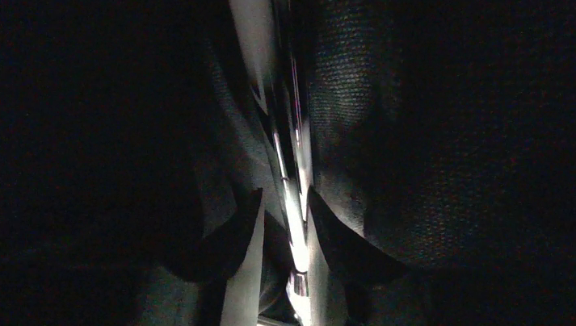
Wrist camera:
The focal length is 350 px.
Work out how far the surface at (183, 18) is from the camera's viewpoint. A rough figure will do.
approx. 12 centimeters
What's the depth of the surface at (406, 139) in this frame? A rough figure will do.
approx. 10 centimeters
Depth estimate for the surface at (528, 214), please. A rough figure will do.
approx. 9 centimeters
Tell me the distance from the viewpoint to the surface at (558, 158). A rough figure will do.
approx. 7 centimeters
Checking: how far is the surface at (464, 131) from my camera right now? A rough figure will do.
approx. 9 centimeters
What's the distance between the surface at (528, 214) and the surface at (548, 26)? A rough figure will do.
approx. 4 centimeters
